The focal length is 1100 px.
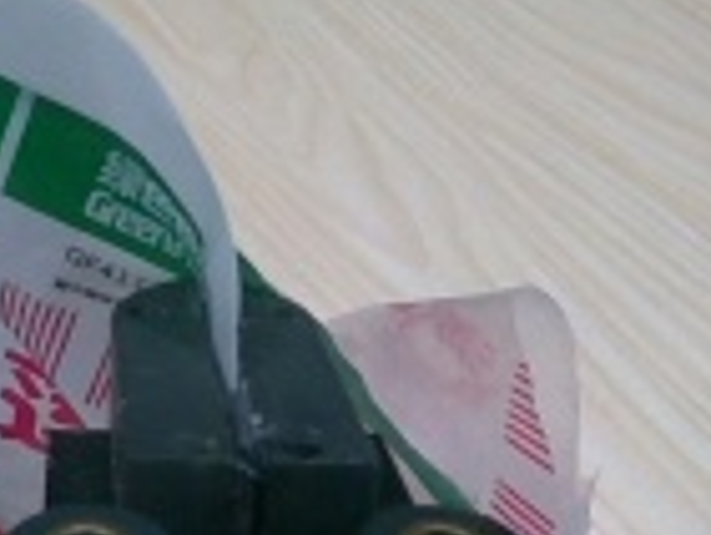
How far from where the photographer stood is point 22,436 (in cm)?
13.2

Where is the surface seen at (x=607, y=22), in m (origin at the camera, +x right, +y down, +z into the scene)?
(0.088, -0.089, 0.436)

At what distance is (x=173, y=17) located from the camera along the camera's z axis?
1.354ft

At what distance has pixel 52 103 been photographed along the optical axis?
0.303ft

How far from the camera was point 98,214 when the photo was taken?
102 millimetres

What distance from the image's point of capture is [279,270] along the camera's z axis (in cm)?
33.0

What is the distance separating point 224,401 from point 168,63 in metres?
0.324

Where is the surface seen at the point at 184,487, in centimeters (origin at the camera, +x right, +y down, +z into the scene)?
(-1.3, 1.6, 7.9)

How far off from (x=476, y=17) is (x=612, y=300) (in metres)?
0.142

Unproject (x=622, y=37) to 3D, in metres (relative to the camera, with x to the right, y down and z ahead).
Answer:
(0.092, -0.082, 0.430)

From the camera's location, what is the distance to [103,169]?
0.096 m

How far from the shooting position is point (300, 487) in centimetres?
8.0

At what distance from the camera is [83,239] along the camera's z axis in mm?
105

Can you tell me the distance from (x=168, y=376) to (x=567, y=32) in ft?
1.188

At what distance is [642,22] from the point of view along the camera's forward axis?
43.8cm
